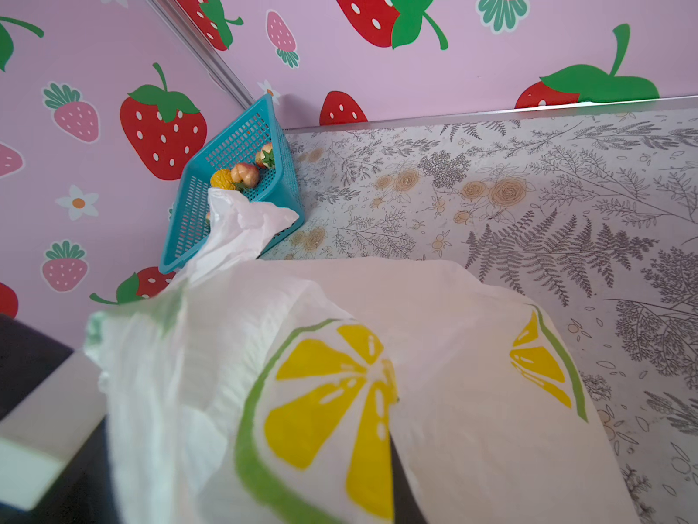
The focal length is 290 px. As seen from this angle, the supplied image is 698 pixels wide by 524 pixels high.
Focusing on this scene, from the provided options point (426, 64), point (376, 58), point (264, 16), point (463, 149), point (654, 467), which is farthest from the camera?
point (264, 16)

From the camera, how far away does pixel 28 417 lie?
0.087 metres

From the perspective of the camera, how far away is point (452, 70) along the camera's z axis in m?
0.419

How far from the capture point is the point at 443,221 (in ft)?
1.201

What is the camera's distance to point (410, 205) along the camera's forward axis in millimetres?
410

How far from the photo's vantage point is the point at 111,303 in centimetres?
68.7

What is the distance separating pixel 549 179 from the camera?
12.41 inches

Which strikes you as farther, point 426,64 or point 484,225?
point 426,64

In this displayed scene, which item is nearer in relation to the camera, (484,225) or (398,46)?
(484,225)

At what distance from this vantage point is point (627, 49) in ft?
0.959

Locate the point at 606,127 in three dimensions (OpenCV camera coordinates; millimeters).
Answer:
(284, -139, 307)

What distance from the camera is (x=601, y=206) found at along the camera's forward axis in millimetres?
274

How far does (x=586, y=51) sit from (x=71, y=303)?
956 millimetres

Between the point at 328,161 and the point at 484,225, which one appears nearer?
the point at 484,225

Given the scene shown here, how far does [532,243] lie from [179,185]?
2.221 feet

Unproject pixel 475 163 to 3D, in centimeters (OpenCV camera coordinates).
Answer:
(17.0, -12.4, 38.2)

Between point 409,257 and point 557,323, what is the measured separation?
169 mm

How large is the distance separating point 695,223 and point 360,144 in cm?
45.4

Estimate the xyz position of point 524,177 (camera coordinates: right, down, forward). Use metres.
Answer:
(0.206, -0.093, 0.333)

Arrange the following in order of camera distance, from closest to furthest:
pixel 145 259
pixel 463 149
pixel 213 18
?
1. pixel 463 149
2. pixel 213 18
3. pixel 145 259

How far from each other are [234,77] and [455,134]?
59.6 cm

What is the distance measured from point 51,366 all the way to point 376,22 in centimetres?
50.9

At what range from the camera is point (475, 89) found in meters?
0.421
